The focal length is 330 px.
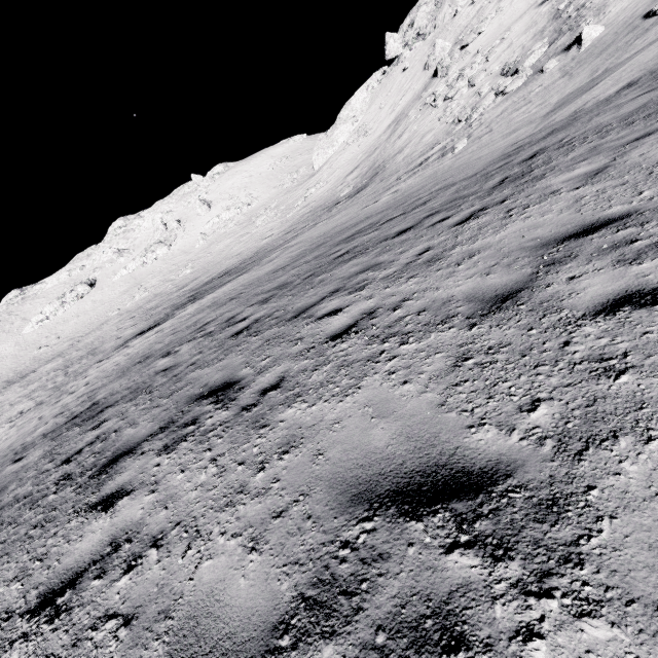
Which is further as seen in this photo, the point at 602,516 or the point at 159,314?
the point at 159,314

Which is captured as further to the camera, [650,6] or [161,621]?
[650,6]

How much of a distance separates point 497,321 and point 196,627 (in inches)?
139

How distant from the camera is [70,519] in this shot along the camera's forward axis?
4031 millimetres

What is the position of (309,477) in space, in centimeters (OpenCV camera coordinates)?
(-16, 124, 275)

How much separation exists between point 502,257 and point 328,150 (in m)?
50.3

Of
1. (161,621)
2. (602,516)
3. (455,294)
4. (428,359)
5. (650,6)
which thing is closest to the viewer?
(602,516)

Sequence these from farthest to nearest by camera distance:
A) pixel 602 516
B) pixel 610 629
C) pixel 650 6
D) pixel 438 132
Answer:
pixel 438 132 > pixel 650 6 > pixel 602 516 > pixel 610 629

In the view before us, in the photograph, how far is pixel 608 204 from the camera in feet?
15.0

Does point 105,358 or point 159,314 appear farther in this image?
point 159,314

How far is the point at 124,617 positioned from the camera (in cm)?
241

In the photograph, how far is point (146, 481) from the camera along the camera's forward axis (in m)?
3.94

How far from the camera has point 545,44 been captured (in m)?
19.1

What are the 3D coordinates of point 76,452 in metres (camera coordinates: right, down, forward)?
(-4.88, 2.39, 6.36)

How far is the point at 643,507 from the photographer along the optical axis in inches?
61.7

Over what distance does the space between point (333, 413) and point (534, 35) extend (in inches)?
1165

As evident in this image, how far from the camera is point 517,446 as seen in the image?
2127mm

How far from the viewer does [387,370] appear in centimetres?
359

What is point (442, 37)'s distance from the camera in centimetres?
3631

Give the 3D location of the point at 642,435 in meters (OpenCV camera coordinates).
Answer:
(1.75, 0.60, 1.84)

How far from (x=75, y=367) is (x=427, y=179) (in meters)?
31.8

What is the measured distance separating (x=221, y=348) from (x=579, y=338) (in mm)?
6876

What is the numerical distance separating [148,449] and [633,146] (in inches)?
382
